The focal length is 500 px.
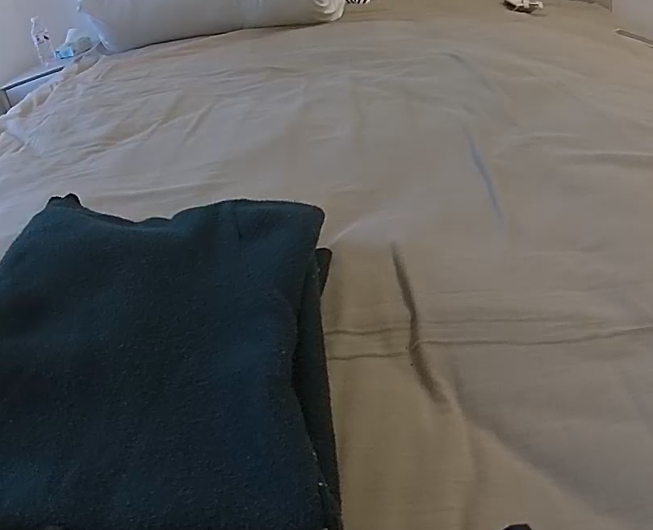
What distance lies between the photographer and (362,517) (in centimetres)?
19.5

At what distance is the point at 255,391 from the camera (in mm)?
218

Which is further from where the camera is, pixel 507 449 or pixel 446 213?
pixel 446 213

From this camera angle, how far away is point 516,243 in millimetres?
354

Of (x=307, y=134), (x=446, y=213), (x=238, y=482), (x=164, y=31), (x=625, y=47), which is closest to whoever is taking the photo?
(x=238, y=482)

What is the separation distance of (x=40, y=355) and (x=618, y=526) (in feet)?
1.026

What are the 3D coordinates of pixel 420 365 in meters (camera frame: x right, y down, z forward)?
(0.052, 0.053, 0.264)

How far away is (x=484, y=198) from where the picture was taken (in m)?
0.409

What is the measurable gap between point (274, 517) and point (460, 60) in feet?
2.672

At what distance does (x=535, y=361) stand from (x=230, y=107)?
539 millimetres

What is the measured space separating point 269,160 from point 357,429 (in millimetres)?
330

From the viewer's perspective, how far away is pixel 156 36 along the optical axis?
116.5cm

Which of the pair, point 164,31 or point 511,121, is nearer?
point 511,121

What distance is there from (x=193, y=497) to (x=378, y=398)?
109 mm

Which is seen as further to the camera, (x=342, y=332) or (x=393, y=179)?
(x=393, y=179)

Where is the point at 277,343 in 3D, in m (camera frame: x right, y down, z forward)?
(-0.024, 0.038, 0.240)

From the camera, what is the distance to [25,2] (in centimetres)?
166.2

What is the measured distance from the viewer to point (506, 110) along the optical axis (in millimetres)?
593

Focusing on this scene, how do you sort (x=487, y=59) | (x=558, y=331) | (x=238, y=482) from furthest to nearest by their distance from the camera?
1. (x=487, y=59)
2. (x=558, y=331)
3. (x=238, y=482)

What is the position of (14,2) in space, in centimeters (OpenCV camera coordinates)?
(-127.9, -125.6, 164.4)

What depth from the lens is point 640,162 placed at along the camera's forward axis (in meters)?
0.477

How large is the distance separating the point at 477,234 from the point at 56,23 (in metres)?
2.109

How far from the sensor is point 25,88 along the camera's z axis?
1.666 m
